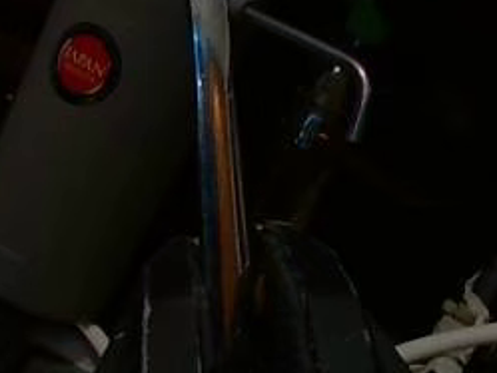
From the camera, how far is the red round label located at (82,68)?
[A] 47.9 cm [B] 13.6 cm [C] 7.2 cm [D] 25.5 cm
[A] 47.9 cm
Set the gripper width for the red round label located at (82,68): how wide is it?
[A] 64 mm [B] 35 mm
[B] 35 mm
